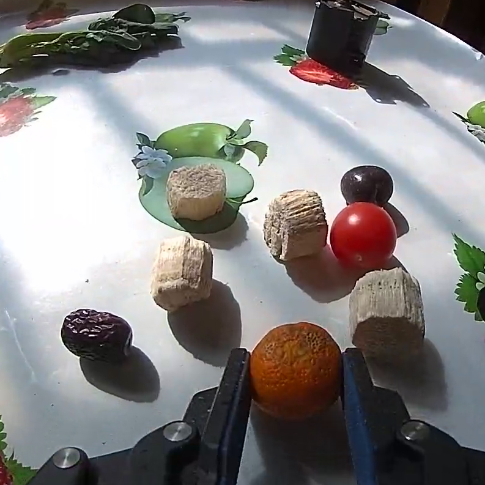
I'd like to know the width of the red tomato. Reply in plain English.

The estimated width of the red tomato is 2.8 cm.

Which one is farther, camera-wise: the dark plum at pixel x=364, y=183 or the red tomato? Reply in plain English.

Of the dark plum at pixel x=364, y=183 and the red tomato, the one sitting further away is the dark plum.

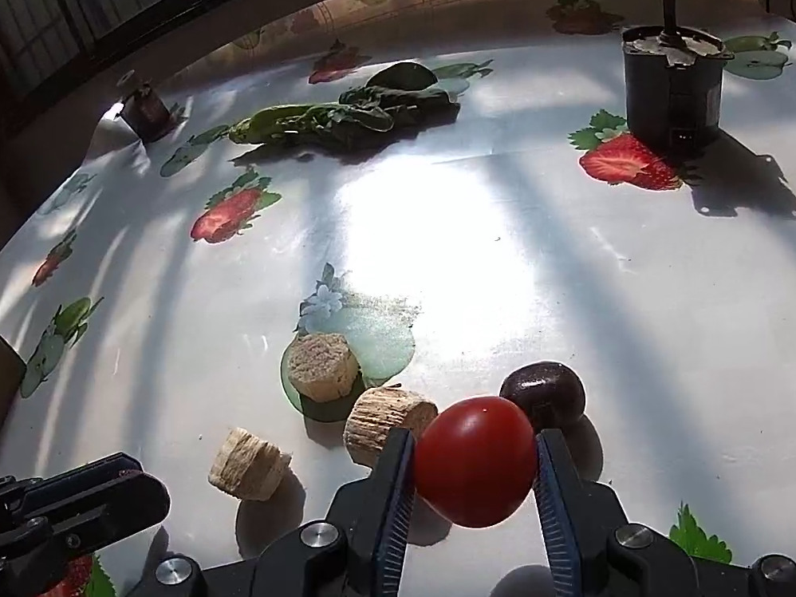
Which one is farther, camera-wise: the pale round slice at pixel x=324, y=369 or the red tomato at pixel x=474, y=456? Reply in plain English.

Of the pale round slice at pixel x=324, y=369 and the red tomato at pixel x=474, y=456, the one sitting further away is the pale round slice.

